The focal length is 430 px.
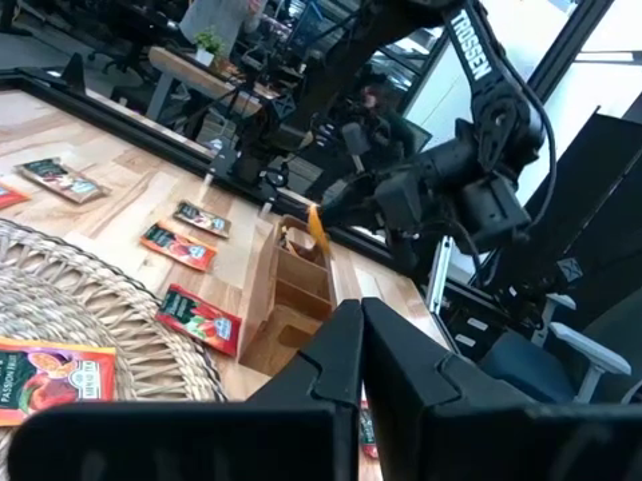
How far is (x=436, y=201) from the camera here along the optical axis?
48.5cm

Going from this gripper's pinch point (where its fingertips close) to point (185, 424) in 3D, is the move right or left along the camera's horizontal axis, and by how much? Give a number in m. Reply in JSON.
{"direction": "left", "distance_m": 0.022}

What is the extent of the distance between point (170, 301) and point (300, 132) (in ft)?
1.28

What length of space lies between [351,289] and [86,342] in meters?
0.40

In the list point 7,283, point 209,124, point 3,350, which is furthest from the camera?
point 209,124

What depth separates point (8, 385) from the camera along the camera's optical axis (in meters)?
0.24

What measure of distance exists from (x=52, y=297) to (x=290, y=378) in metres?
0.32

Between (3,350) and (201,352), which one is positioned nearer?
(3,350)

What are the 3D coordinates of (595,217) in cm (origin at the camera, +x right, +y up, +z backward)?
(123.0, 10.5, -191.3)

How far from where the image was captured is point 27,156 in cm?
48.9

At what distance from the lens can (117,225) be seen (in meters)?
0.46

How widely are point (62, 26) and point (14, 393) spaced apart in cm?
407.3

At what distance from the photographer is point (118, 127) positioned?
2.275 feet

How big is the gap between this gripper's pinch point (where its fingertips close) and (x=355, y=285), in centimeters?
54.8

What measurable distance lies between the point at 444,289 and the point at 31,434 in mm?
837

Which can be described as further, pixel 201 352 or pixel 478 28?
pixel 478 28

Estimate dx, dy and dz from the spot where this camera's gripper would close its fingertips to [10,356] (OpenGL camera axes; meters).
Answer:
(-0.195, -0.048, -0.145)

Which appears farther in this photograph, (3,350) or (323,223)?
(323,223)

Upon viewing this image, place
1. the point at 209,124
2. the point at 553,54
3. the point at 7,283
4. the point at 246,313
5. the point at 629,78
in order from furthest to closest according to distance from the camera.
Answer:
the point at 629,78
the point at 209,124
the point at 553,54
the point at 246,313
the point at 7,283

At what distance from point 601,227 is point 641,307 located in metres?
0.79

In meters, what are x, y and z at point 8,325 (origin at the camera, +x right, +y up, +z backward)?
(-0.201, -0.055, -0.277)

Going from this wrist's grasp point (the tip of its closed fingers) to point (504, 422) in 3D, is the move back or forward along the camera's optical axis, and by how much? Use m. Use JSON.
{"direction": "back", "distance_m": 0.071}

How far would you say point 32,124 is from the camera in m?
0.57

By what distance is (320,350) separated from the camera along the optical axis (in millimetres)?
75

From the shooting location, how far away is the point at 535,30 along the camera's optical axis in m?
3.06

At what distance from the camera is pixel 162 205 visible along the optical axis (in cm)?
56.1

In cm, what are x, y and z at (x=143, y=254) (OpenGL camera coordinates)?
(-18.0, -1.4, -44.0)
